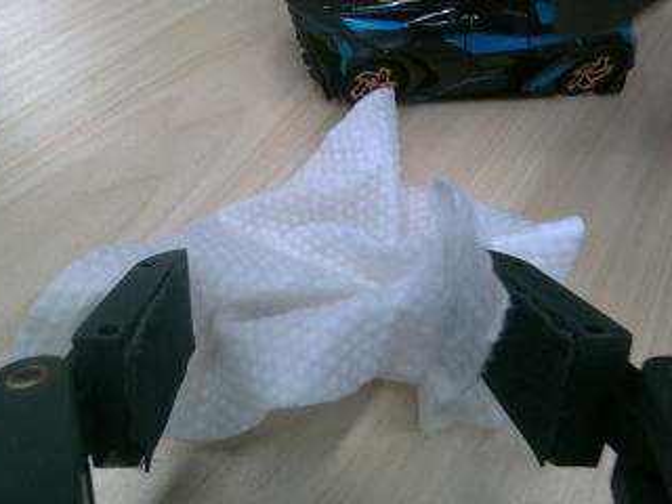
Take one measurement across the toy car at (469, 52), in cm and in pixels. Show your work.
Real size ≈ 12.6 cm
Edge pixels: (303, 52), (635, 52)
Size in the image = 635 − 303 = 332 px
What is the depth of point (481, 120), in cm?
17.4
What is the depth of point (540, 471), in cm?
11.4
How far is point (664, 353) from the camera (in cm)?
13.2
